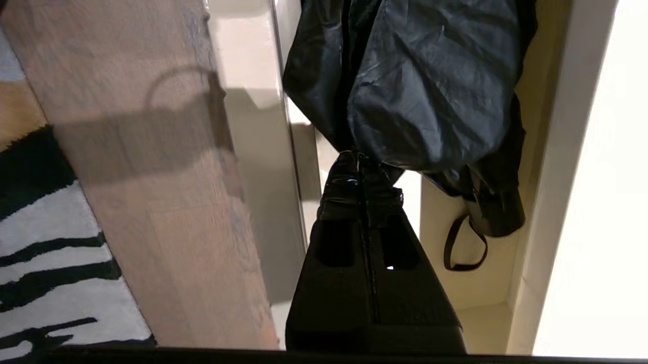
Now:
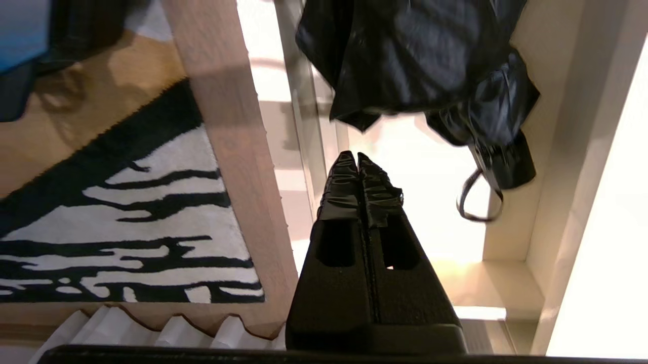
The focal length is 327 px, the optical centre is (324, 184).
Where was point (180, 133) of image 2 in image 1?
[44, 194]
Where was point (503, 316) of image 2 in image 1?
out of view
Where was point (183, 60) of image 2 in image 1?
[41, 105]
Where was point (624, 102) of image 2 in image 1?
[576, 161]
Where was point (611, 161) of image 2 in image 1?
[566, 227]
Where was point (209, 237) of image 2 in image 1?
[94, 319]
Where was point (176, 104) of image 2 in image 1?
[34, 159]
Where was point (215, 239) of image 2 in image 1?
[103, 320]
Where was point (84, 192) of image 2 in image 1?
out of view
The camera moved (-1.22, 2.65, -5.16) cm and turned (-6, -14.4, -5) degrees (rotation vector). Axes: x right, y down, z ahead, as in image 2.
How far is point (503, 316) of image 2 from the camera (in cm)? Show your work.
Match in image 1: out of view, so can't triangulate
Estimated depth ≈ 30.4 cm
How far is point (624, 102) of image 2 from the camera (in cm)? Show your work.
Match in image 1: (576, 161)
Lens distortion: small
With the camera's turn undone = (576, 161) rotated by (6, 14.4, 5) degrees = (750, 147)
Disparity in x = 750 − 624 = 126 px
Pixels from centre = 750 − 324 = 426 px
Depth = (focal length × move right − pixels from centre × move ahead) ÷ disparity = (327 × (-1.22) − 426 × (-5.16)) ÷ 126 = (-398.94 − (-2198.16)) ÷ 126 = 1799.22 ÷ 126 = 14.3 cm
